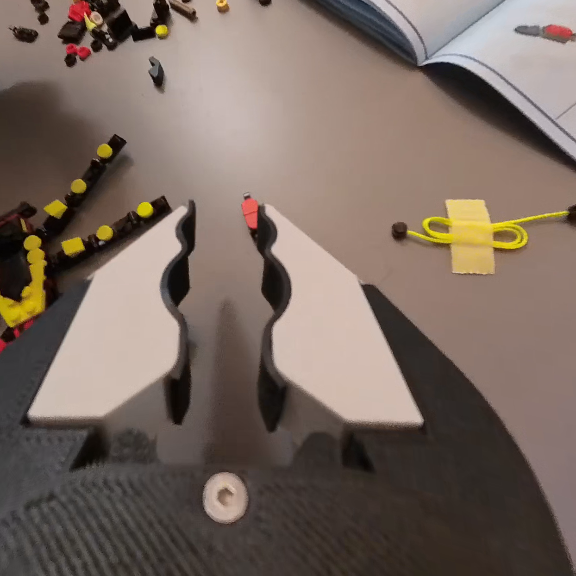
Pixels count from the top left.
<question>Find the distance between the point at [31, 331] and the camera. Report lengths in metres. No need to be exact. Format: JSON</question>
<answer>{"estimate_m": 0.07}</answer>
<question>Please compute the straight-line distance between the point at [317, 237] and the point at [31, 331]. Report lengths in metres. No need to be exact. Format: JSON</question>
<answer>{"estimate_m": 0.13}</answer>
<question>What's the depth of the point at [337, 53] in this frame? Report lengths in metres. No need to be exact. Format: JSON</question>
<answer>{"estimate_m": 0.20}</answer>
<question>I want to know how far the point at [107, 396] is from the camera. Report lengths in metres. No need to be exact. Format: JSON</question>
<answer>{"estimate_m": 0.07}</answer>
